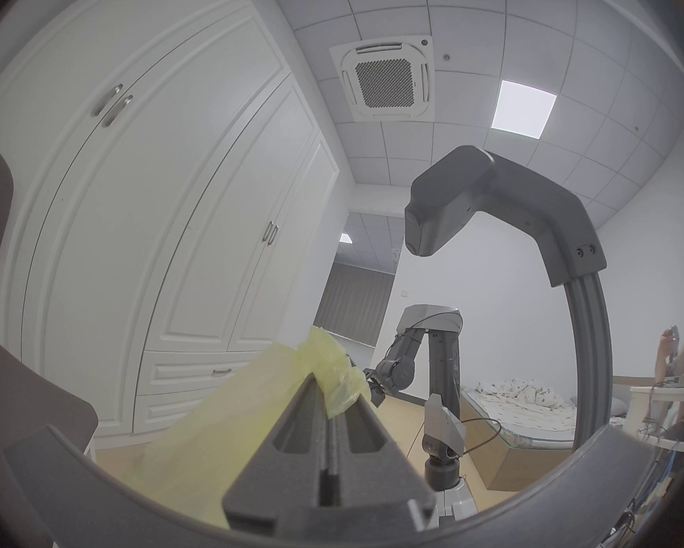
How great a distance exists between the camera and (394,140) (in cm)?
222.3

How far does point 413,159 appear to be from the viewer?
242.9 cm

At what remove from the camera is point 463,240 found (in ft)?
8.573

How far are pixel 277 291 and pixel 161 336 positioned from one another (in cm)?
64.7

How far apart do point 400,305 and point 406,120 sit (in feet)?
7.178

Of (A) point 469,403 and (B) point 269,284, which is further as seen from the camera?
(A) point 469,403

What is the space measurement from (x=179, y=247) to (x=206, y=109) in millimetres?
478

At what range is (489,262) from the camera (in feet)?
8.025

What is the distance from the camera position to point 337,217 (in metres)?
3.018

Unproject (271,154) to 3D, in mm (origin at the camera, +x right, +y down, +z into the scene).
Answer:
(-317, -543, 814)

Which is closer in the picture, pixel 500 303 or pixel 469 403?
pixel 469 403

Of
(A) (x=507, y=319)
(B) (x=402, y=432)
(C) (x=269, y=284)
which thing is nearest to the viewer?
(C) (x=269, y=284)

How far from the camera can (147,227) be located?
43.3 cm

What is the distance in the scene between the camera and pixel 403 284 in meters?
2.663

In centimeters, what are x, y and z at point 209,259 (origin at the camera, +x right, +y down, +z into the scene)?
(-49.1, -5.5, 67.1)

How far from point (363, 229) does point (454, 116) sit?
3454mm

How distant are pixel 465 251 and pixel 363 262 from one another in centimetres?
386.9

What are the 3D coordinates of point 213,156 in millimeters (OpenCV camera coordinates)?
(-442, -411, 567)

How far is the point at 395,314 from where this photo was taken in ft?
8.281

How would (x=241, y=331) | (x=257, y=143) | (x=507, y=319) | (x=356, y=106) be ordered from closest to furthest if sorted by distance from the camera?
(x=257, y=143), (x=241, y=331), (x=356, y=106), (x=507, y=319)

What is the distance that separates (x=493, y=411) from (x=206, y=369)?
217.8 cm

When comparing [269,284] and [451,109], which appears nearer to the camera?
[269,284]

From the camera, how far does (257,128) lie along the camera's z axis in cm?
69.1
